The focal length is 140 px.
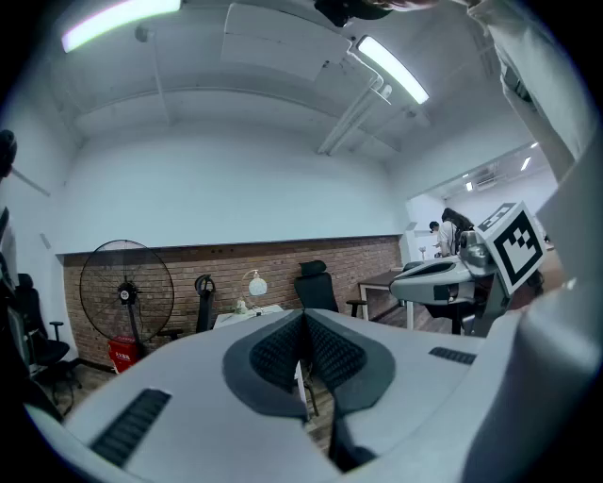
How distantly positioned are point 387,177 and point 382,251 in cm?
172.1

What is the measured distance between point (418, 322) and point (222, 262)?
277.9 centimetres

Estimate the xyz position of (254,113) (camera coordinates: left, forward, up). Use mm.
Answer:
(663, 1449, 1708)

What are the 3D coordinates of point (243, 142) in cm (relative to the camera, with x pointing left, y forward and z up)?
(76.2, 147.9, 123.4)

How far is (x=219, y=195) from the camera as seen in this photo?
4.210ft

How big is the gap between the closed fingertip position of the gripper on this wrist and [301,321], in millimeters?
18

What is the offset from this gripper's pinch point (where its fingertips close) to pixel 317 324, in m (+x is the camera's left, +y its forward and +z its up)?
(-0.001, -0.021, -0.004)

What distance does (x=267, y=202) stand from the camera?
4.916ft

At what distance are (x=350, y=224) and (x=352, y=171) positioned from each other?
1017 mm

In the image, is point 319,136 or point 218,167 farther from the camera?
point 319,136

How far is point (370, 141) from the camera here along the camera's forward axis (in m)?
2.161

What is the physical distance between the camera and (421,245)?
281.4 centimetres

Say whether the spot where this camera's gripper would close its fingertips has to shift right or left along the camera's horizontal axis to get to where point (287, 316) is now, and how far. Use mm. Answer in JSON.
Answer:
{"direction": "left", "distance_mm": 20}

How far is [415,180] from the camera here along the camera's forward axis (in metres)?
2.332

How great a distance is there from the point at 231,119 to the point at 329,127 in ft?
4.732

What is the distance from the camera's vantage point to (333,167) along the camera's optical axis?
6.712 ft

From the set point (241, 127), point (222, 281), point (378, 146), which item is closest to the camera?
point (222, 281)

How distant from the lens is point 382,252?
2413 millimetres

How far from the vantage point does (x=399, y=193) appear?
2.663 metres

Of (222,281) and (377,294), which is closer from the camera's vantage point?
(222,281)

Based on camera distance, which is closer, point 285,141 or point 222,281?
point 222,281

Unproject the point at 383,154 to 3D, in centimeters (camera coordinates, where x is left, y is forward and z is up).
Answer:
(-172.6, 256.3, 190.6)

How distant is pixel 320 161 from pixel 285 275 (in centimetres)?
170.0

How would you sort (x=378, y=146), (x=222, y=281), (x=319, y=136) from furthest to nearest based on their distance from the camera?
(x=378, y=146)
(x=319, y=136)
(x=222, y=281)

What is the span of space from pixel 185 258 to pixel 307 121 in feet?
7.692

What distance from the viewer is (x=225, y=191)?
4.330 feet

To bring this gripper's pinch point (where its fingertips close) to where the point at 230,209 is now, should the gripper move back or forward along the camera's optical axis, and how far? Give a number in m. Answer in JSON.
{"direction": "forward", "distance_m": 1.207}
